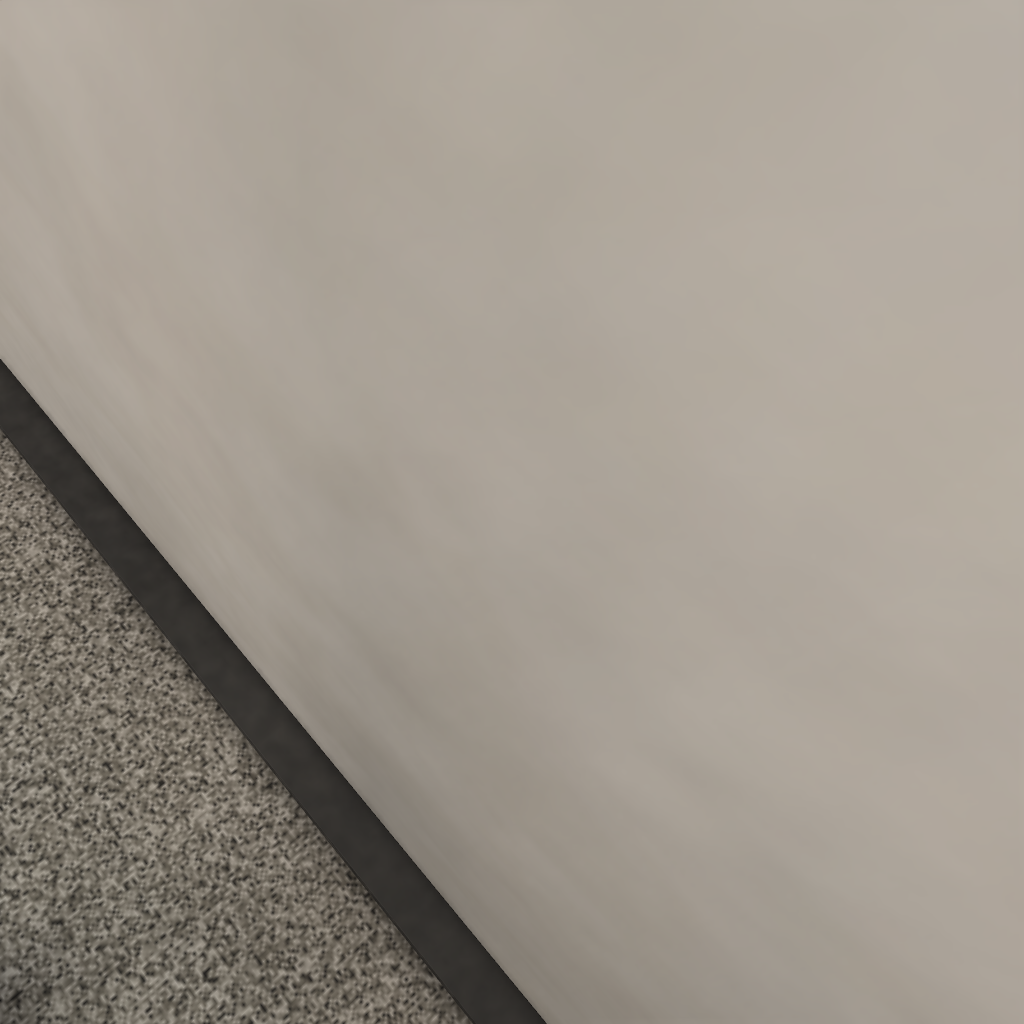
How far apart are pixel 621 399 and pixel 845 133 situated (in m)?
0.152

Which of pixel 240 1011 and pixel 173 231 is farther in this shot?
pixel 240 1011

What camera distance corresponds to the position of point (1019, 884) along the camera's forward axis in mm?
352

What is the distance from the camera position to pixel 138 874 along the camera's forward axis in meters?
1.848

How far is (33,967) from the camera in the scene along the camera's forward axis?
1750mm

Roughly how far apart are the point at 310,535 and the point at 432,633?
0.198m

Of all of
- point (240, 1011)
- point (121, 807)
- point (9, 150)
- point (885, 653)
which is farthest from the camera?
point (121, 807)

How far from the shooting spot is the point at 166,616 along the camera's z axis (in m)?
2.028

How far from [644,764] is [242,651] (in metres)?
1.575

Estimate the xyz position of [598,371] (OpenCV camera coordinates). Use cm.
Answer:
(3.5, -5.6, 36.5)

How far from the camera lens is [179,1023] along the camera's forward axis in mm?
1736

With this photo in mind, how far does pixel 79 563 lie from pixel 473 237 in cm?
204.6

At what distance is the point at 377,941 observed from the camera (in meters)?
1.843

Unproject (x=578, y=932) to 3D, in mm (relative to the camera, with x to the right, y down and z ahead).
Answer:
(75, 476, 1029)

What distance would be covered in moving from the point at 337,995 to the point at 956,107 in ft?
6.393

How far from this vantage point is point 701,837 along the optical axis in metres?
0.575

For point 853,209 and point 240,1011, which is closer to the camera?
point 853,209

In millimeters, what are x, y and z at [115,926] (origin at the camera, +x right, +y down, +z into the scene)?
(-784, 820, 1799)

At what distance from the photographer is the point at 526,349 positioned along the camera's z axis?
0.397 meters

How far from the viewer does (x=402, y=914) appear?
70.84 inches

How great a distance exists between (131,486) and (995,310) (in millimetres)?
1773

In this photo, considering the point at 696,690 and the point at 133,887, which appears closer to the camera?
the point at 696,690

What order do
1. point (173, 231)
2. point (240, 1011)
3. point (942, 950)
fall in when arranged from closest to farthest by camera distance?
point (942, 950) < point (173, 231) < point (240, 1011)
